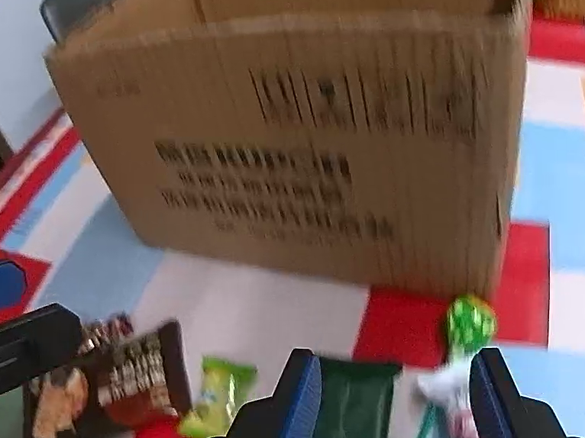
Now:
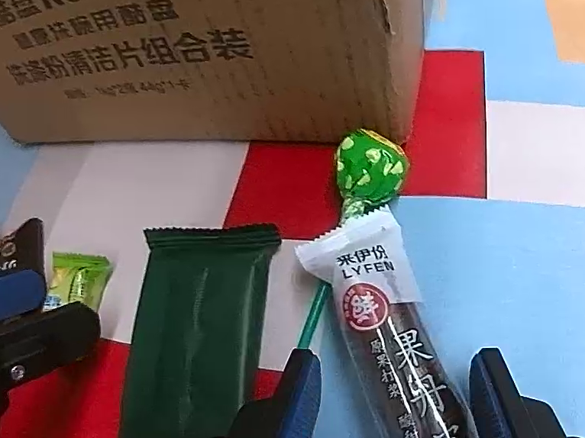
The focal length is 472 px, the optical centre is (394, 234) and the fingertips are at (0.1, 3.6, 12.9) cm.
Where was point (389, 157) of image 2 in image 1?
[486, 318]
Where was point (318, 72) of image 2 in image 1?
[443, 257]
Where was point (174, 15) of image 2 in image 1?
[341, 203]
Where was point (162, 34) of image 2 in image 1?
[326, 211]
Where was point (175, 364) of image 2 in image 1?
out of view
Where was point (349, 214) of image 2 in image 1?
[455, 356]
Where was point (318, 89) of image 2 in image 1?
[440, 266]
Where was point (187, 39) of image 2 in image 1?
[347, 219]
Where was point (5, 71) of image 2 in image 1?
[157, 191]
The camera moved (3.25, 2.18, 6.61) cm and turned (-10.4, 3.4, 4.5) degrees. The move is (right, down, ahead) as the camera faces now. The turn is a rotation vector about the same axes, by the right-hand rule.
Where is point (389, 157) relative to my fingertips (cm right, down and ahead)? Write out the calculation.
In image 1: (486, 318)
Lens distortion: small
Corrected for the turn = (486, 318) rotated by (10.4, -3.4, -4.5) degrees = (459, 225)
Parallax in x = 459 - 389 = 70 px
Pixels from centre = 459 - 394 = 65 px
Depth = (focal length * move right - pixels from centre * move ahead) / parallax = (472 * 3.25 - 65 * 6.61) / 70 = (1534 - 429.65) / 70 = 1104.35 / 70 = 15.8 cm
Right of the camera = (x - centre x) * depth / focal length = (389 - 394) * 15.8 / 472 = -0.2 cm
Down from the camera = (y - centre y) * depth / focal length = (157 - 234) * 15.8 / 472 = -2.6 cm
From the fingertips = (right, down, depth) - fingertips = (-0.2, -2.6, 15.8) - (0.1, 3.6, 12.9) = (-0.3, -6.2, 2.9) cm
Would the fingertips close on that exact spot? no
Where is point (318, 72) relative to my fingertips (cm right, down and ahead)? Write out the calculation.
In image 1: (443, 257)
Lens distortion: too large to triangulate
Estimated depth: about 14.3 cm
Right of the camera: about -2.4 cm
Down from the camera: about -5.2 cm
From the fingertips = (right, down, depth) - fingertips = (-2.4, -5.2, 14.3) - (0.1, 3.6, 12.9) = (-2.5, -8.8, 1.4) cm
Would the fingertips close on that exact spot? no
